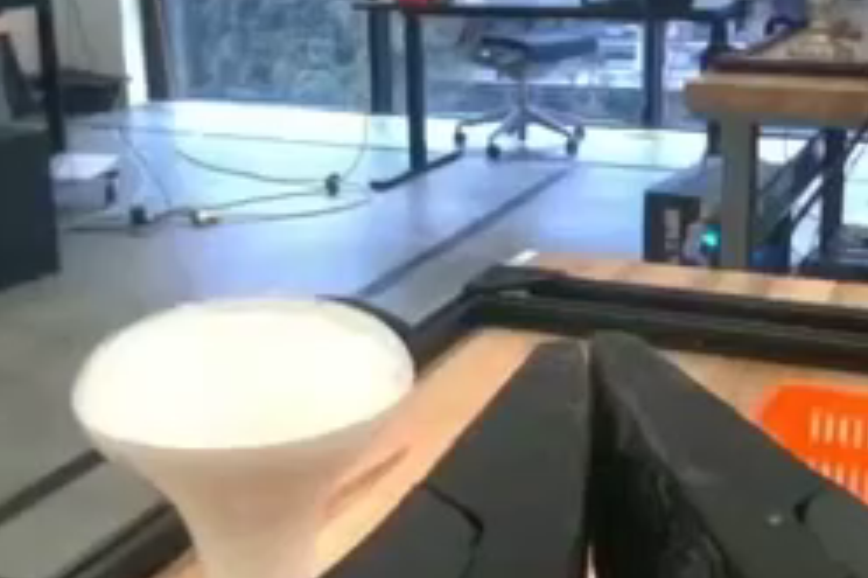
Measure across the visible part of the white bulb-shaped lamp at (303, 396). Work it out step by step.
Real size ≈ 8.0 cm
Edge pixels: (167, 492), (393, 333)
Size in the image = √((393 - 167)² + (492 - 333)²) = 276 px
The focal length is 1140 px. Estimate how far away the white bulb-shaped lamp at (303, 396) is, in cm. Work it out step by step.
Depth = focal length · real size / size in the image = 1140 · 8.0 / 276 = 33.0 cm
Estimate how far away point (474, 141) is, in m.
5.031
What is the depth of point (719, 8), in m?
3.993
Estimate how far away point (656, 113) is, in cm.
453.4
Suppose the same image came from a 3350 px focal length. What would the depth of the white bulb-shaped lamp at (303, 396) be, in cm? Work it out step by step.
Depth = focal length · real size / size in the image = 3350 · 8.0 / 276 = 97.1 cm
